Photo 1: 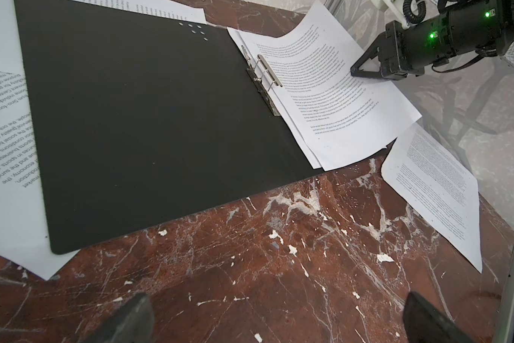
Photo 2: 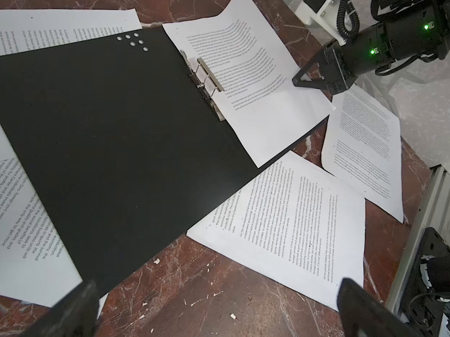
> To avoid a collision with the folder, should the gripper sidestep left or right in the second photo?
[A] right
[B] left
A
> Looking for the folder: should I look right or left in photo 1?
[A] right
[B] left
B
